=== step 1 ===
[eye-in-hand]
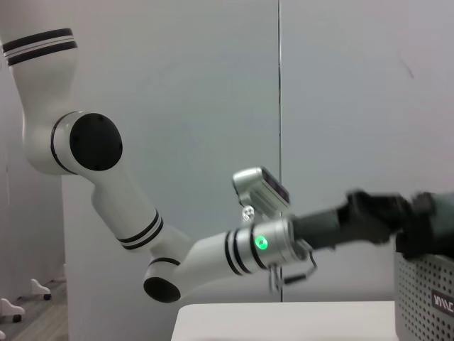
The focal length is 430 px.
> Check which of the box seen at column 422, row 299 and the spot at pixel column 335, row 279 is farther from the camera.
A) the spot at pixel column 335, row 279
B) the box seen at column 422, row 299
A) the spot at pixel column 335, row 279
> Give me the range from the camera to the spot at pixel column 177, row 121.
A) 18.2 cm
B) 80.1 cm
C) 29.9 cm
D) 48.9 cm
B) 80.1 cm
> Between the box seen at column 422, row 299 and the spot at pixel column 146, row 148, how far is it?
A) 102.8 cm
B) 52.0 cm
B) 52.0 cm
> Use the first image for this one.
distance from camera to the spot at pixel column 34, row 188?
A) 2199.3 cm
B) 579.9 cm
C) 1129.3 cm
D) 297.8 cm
D) 297.8 cm
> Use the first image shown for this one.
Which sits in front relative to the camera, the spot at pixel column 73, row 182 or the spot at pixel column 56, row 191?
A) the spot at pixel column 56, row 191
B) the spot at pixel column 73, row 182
B) the spot at pixel column 73, row 182
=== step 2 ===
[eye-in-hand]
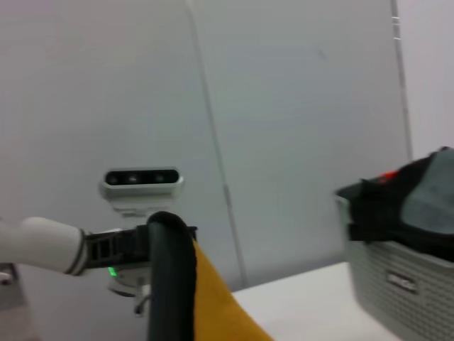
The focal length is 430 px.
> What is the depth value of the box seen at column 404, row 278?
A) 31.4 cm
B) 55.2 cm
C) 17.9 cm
B) 55.2 cm
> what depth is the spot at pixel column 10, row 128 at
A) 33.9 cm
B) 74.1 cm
B) 74.1 cm
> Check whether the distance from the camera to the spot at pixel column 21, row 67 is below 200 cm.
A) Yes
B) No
A) Yes
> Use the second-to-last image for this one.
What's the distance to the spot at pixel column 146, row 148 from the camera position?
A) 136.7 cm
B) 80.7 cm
B) 80.7 cm
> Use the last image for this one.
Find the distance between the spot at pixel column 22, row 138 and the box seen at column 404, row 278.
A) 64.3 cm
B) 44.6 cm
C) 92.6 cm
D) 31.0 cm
A) 64.3 cm
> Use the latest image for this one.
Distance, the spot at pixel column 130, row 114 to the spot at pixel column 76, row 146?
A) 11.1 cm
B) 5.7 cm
A) 11.1 cm
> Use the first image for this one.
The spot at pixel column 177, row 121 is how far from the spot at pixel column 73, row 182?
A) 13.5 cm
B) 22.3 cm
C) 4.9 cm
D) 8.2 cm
B) 22.3 cm
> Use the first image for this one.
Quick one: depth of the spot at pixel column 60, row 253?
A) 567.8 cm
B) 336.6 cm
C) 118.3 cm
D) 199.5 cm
B) 336.6 cm
